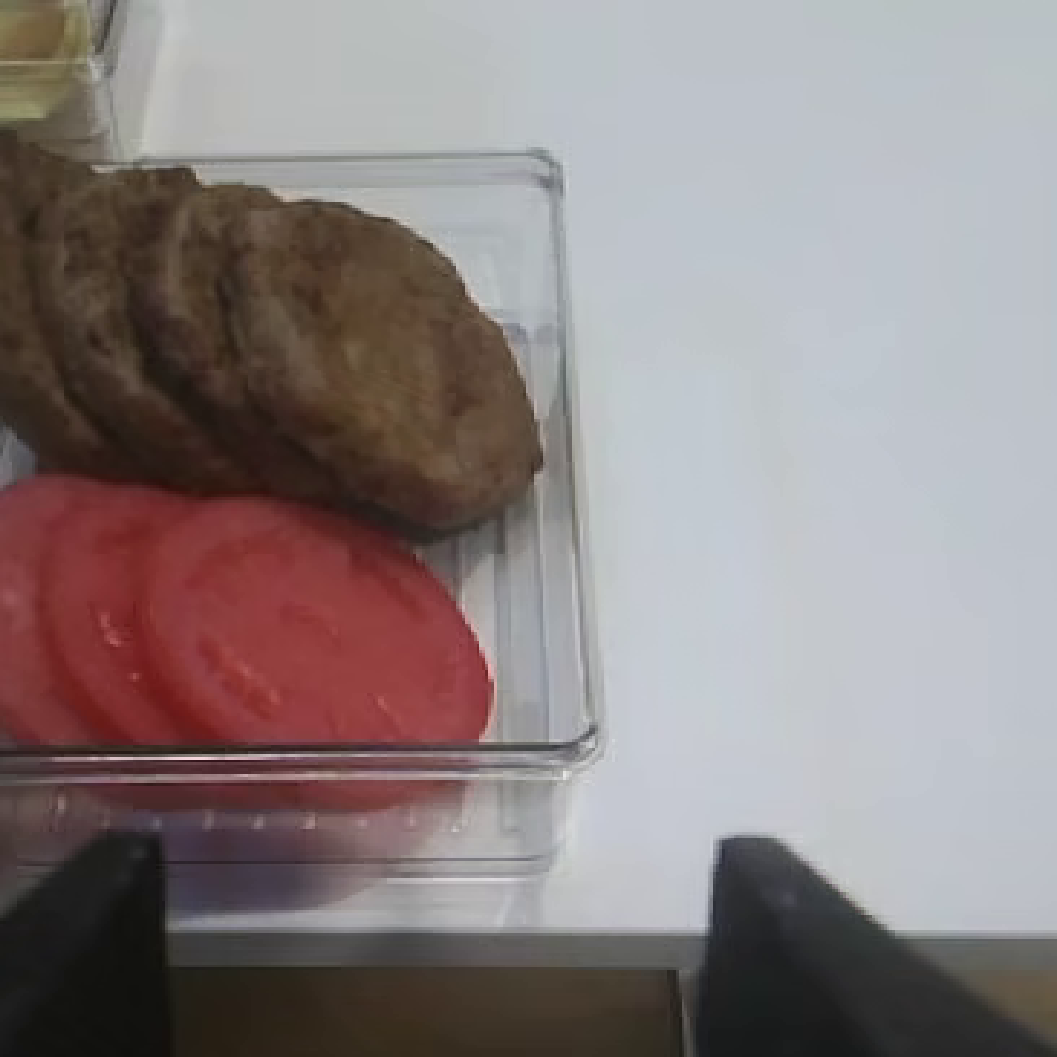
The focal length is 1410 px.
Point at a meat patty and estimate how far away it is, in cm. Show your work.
Position in the image: (371, 359)
Endpoints: (236, 217), (516, 497)
Apparent span = sqrt((516 - 236)**2 + (497 - 217)**2) = 396 px
Physical span ~ 9.2 cm
Depth = focal length * physical span / apparent span = 1410 * 9.2 / 396 = 32.8 cm
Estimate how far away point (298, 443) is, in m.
0.317
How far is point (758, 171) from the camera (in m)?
0.451
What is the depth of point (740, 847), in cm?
11.5
